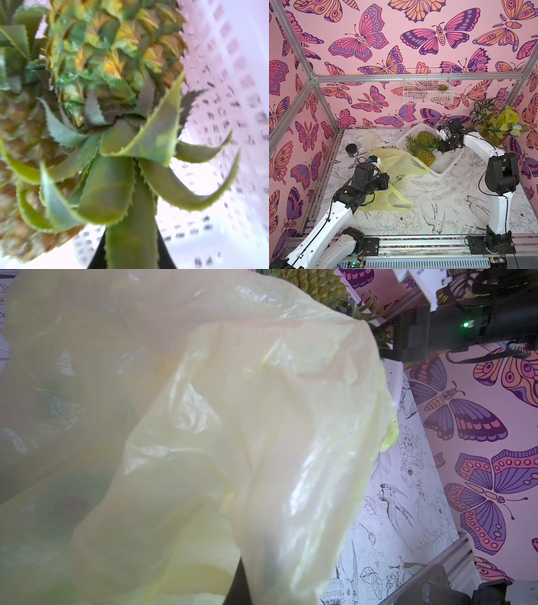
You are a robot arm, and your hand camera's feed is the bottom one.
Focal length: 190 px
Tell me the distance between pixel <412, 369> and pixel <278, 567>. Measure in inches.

about 33.9 in

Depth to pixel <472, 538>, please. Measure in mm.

about 564 mm

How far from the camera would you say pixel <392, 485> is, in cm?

about 46.7 cm

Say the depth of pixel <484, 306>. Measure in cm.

about 24.1 cm

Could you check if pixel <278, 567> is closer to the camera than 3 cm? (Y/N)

N

